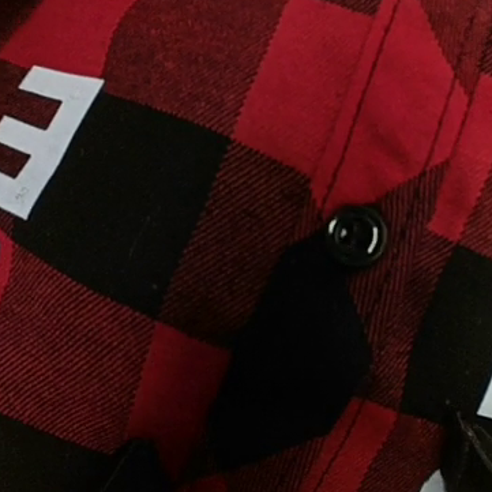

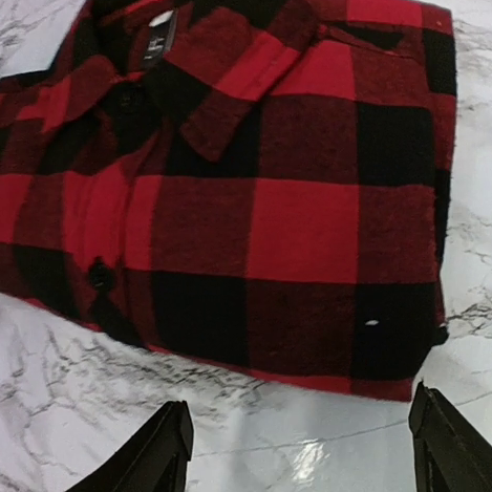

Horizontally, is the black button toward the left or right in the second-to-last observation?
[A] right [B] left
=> A
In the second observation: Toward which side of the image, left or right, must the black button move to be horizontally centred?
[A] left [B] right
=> B
